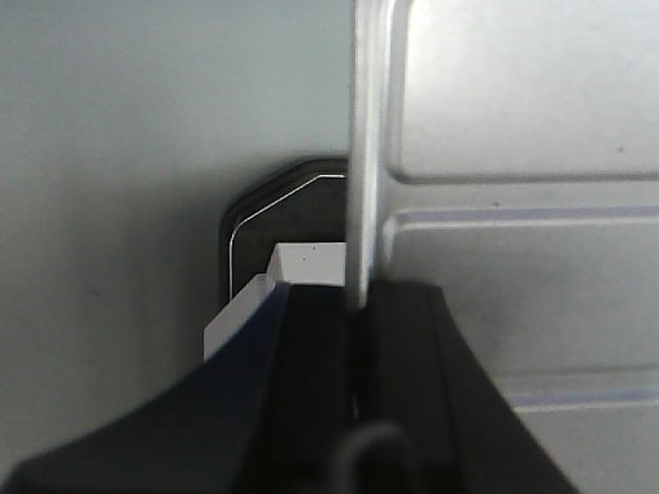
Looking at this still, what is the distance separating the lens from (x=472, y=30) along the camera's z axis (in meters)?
0.103

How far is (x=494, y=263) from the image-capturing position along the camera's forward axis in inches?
4.77

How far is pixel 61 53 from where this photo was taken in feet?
2.875

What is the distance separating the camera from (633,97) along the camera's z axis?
0.110 m

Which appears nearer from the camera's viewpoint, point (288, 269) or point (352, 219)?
point (352, 219)

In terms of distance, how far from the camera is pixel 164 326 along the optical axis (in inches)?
45.00

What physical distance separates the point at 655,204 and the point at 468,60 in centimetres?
4.6

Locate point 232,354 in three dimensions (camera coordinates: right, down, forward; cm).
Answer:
(-1.4, 1.5, 9.5)

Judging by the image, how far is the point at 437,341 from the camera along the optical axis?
9.9cm

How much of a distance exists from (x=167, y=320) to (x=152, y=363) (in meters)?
0.089

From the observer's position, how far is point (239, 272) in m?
0.908

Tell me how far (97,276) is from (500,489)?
3.351 feet

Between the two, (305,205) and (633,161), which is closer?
(633,161)

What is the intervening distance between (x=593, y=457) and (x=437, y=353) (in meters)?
0.070

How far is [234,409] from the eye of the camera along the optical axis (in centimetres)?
7.9

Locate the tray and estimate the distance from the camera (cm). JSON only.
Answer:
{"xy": [567, 105], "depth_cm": 11.0}

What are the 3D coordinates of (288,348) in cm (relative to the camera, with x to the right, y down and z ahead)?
(-0.6, 1.5, 9.8)
